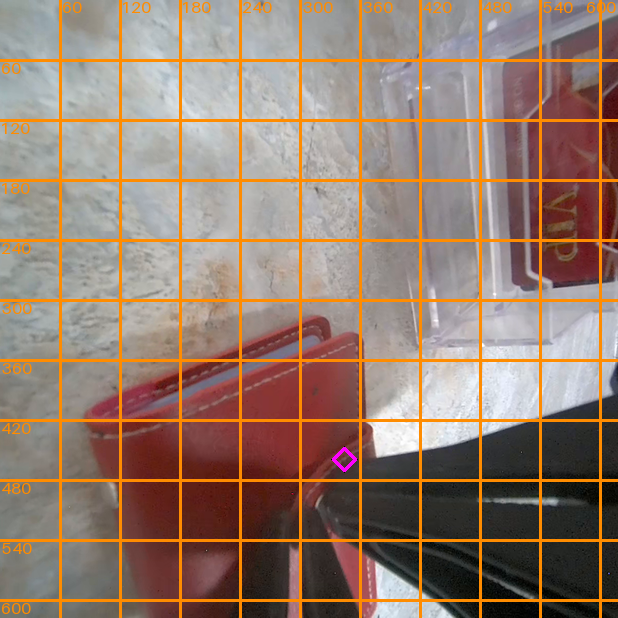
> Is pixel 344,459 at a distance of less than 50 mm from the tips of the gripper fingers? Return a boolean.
true
